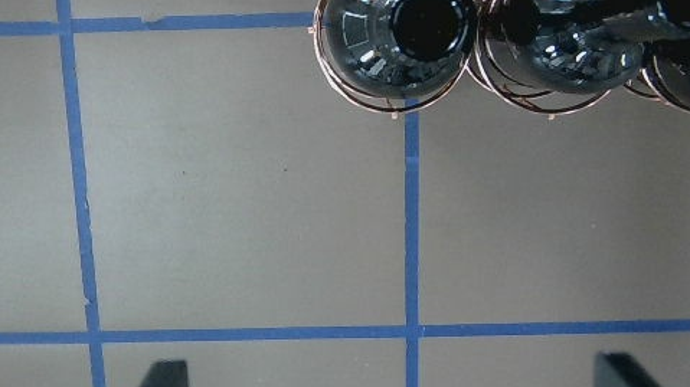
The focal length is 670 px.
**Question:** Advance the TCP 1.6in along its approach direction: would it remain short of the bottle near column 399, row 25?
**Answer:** Yes

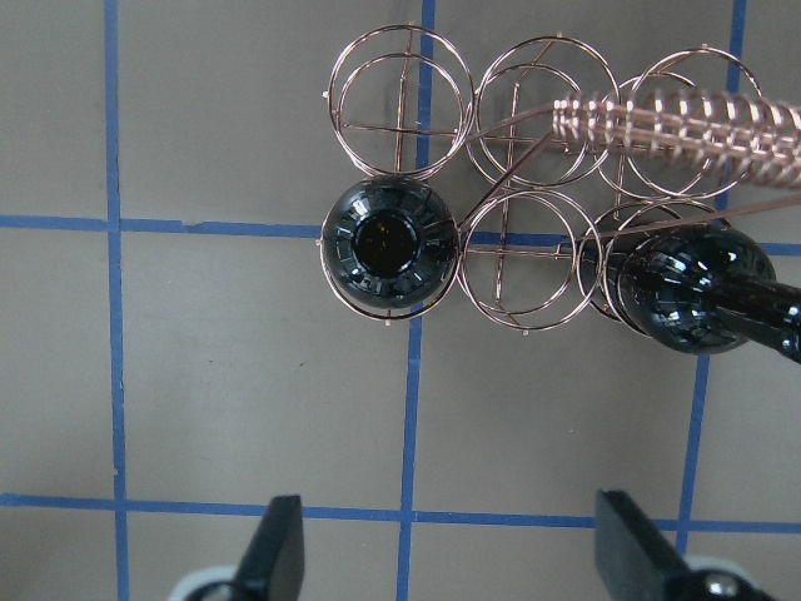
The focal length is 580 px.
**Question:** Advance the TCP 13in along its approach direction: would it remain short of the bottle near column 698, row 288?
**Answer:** No

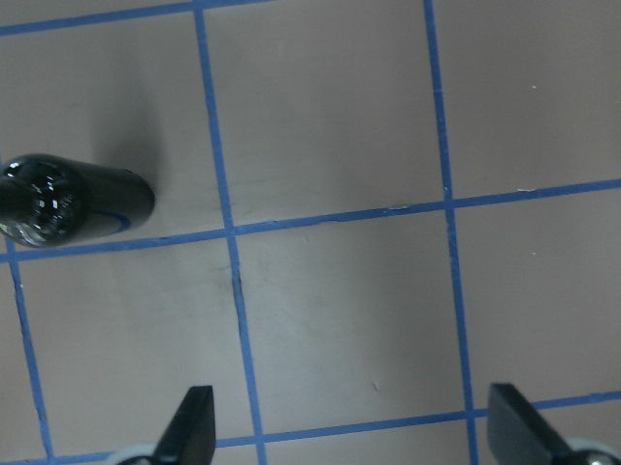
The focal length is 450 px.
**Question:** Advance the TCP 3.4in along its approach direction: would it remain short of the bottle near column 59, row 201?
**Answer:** Yes

